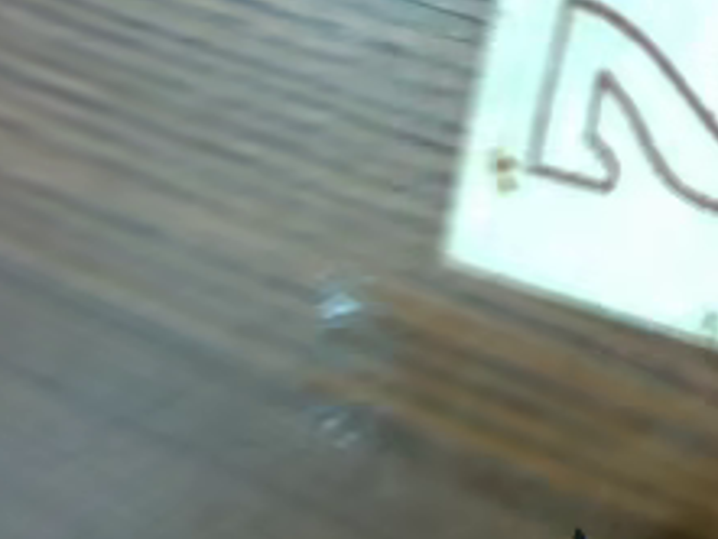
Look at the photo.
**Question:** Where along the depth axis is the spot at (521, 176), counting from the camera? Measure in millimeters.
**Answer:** 70 millimeters.

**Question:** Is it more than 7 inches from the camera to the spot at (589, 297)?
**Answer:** No.

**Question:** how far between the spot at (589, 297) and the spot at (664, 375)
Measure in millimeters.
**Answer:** 33 millimeters.

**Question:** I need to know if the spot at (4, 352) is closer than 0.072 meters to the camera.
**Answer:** No.

